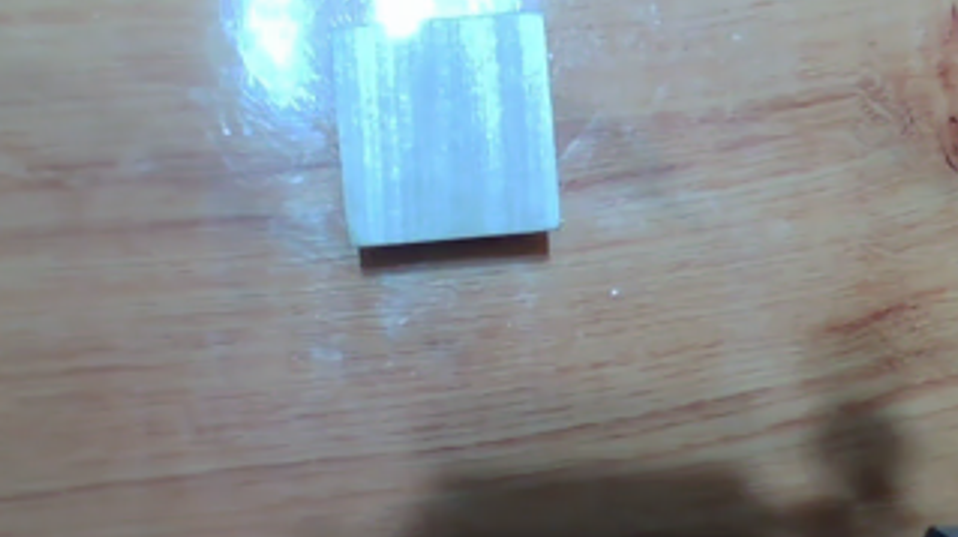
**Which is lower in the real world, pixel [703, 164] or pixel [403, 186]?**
pixel [703, 164]

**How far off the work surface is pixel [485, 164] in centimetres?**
approx. 5.9 cm

